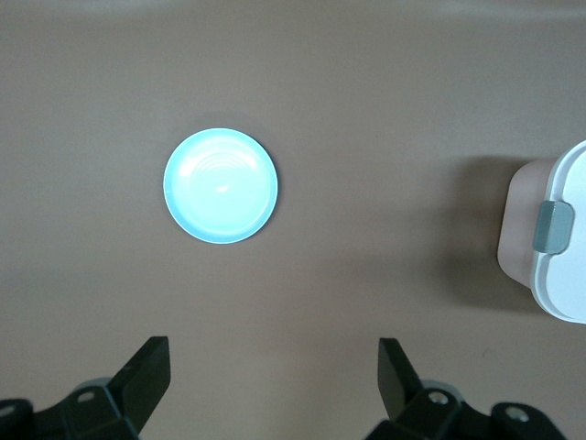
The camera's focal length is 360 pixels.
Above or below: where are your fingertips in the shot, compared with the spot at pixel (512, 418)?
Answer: above
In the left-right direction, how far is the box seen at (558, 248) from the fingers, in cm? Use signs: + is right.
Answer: 33.6
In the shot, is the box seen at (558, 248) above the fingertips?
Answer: yes
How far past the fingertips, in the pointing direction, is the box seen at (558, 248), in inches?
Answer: 10.8
